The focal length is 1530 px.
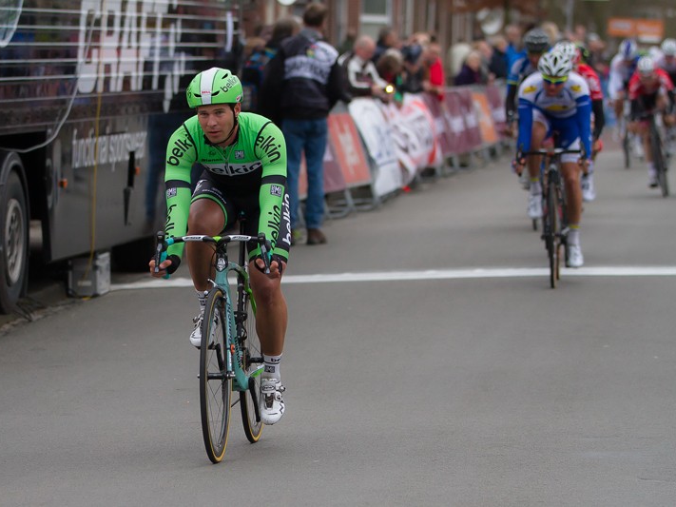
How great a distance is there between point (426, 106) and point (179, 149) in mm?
16283

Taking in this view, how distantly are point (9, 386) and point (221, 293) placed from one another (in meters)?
2.47

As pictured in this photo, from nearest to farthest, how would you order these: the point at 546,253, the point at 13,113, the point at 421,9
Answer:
the point at 13,113
the point at 546,253
the point at 421,9

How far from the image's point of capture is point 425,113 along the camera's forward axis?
22763mm

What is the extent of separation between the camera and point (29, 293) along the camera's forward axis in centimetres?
1232

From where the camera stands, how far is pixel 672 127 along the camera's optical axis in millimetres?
26300

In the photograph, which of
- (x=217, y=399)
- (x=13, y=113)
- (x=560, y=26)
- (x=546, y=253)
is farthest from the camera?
(x=560, y=26)

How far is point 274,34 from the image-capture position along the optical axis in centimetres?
1581

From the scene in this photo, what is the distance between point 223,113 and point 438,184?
1709 cm

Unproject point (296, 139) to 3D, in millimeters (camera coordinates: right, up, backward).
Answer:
(-419, 1143, -15376)

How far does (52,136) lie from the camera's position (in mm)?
11333

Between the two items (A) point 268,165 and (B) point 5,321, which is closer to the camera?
(A) point 268,165

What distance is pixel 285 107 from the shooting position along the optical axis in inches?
599

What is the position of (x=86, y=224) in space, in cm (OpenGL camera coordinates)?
(-199, 23, -1215)

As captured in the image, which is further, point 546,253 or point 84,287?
point 546,253

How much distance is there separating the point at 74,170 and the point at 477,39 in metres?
24.7

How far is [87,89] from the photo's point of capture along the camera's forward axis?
12.0m

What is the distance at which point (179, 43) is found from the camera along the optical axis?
14.2 m

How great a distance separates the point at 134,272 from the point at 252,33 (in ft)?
34.7

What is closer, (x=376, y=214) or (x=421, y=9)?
(x=376, y=214)

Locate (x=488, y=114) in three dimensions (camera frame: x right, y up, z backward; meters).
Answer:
(2.80, 2.59, -28.65)

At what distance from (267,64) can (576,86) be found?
3483 millimetres

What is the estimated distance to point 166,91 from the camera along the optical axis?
14.0 meters
